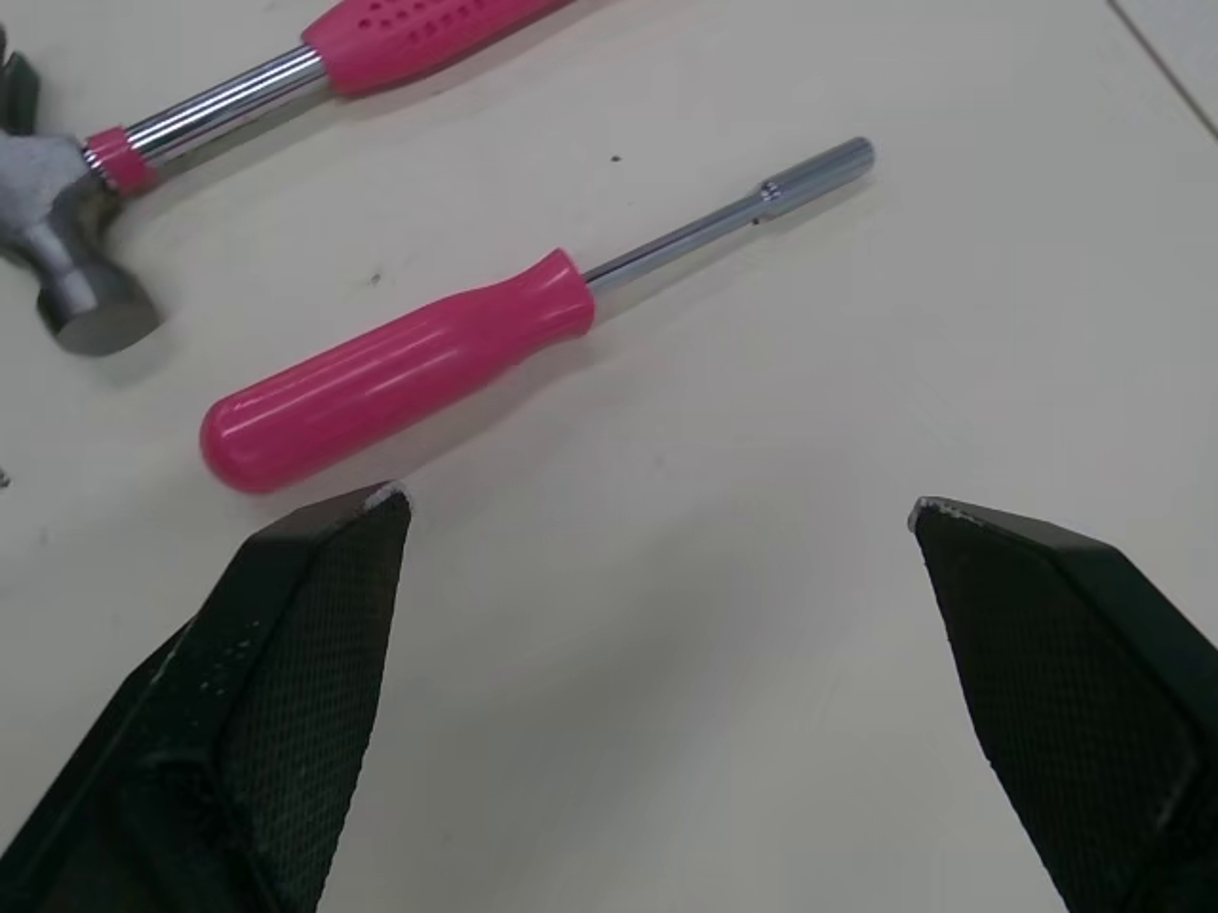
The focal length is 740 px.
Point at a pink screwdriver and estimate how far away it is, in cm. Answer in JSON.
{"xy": [301, 419], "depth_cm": 14.6}
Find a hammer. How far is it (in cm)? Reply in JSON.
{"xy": [65, 185], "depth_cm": 15.1}
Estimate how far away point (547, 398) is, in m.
0.172
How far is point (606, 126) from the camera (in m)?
0.187
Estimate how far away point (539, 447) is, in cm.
16.9
